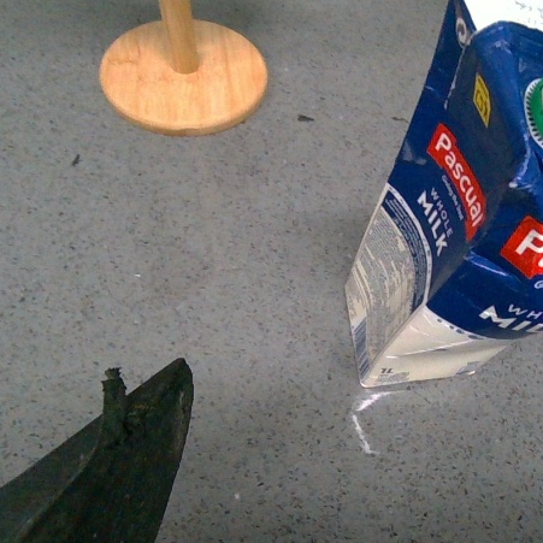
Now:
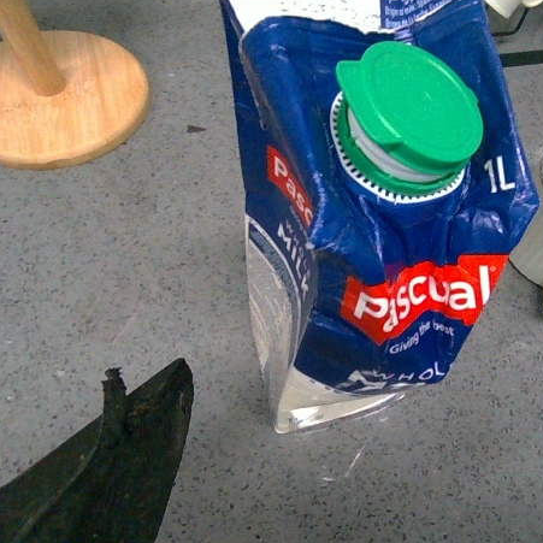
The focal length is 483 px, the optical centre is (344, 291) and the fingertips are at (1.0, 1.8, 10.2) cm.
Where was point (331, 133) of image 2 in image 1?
[525, 111]
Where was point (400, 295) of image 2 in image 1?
out of view
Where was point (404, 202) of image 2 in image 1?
out of view
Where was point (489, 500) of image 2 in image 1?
out of view
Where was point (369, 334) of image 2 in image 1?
[521, 269]
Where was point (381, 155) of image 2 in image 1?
out of view
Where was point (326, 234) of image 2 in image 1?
[526, 178]
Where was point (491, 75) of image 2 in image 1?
out of view
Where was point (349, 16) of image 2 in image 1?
out of view
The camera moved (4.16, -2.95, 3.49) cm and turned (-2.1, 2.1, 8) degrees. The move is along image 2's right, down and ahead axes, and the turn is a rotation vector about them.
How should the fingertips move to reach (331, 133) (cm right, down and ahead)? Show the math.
Match in image 1: (525, 111)
Lens distortion: small
Corrected for the turn = (525, 111) rotated by (2.1, -2.1, -8) degrees = (480, 70)
Parallax in x = 480 - 331 = 149 px
Pixels from centre = 480 - 344 = 136 px
Depth = (focal length × move right - pixels from centre × move ahead) / parallax = (483 × 4.16 - 136 × 3.49) / 149 = (2009.28 - 474.64) / 149 = 1534.64 / 149 = 10.3 cm
Right of the camera = (x - centre x) × depth / focal length = (331 - 344) × 10.3 / 483 = -0.3 cm
Down from the camera = (y - centre y) × depth / focal length = (133 - 291) × 10.3 / 483 = -3.4 cm
From the fingertips = (right, down, depth) - fingertips = (-0.3, -3.4, 10.3) - (1.0, 1.8, 10.2) = (-1.3, -5.2, 0.1) cm
If I closed now, would that point be between the fingertips? no
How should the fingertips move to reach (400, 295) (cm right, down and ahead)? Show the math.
Match in image 1: out of view, so can't triangulate
Depth ≈ 11.4 cm
Right of the camera = (x - centre x) × depth / focal length = (400 - 344) × 11.4 / 483 = 1.3 cm
Down from the camera = (y - centre y) × depth / focal length = (295 - 291) × 11.4 / 483 = 0.1 cm
From the fingertips = (right, down, depth) - fingertips = (1.3, 0.1, 11.4) - (1.0, 1.8, 10.2) = (0.3, -1.7, 1.2) cm
If I closed now, would that point be between the fingertips? no
